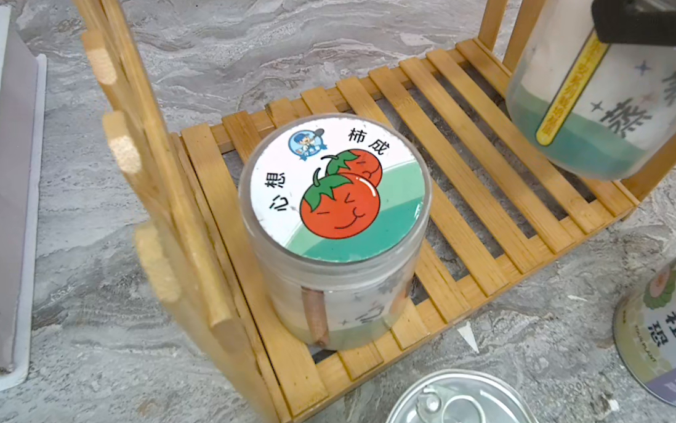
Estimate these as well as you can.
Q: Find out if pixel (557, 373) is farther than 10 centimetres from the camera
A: yes
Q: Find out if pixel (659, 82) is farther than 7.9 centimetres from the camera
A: yes
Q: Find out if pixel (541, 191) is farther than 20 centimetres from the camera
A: yes
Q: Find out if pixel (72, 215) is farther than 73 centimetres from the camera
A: no
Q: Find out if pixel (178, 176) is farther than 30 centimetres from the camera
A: no
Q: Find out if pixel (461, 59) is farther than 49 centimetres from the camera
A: no
